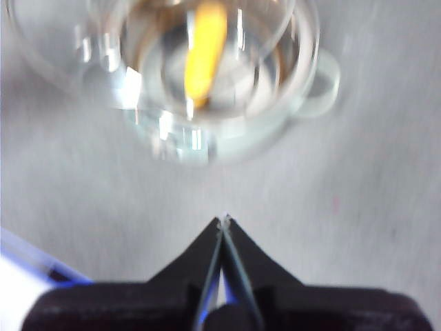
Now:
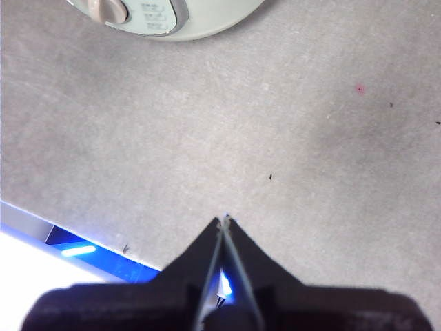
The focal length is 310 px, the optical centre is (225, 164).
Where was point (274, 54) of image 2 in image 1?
[272, 167]
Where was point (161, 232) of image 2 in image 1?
hidden
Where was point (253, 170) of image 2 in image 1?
hidden
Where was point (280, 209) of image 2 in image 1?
hidden
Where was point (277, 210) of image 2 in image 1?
hidden
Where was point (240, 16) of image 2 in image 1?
[249, 142]
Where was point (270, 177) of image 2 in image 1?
hidden
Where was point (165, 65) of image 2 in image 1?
[190, 167]
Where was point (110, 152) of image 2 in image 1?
[140, 229]
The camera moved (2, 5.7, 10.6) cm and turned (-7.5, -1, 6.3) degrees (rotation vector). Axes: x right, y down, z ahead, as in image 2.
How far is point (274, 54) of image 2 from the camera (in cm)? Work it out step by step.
Same point in image 1: (272, 167)
Lens distortion: small
Without the rotation = (272, 167) rotated by (7.5, 1, -6.3) degrees = (276, 121)
Shift in y = 121 - 54 = 67 px
Pixels from centre = 121 - 164 = -43 px
Depth = (focal length * move down - pixels from centre * move ahead) / shift = (310 * 5.7 - (-43) * 10.6) / 67 = (1767 - (-455.8)) / 67 = 2222.8 / 67 = 33.2 cm
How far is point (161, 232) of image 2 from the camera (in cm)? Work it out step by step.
Same point in image 1: hidden, so can't triangulate
Estimated depth: about 31.9 cm
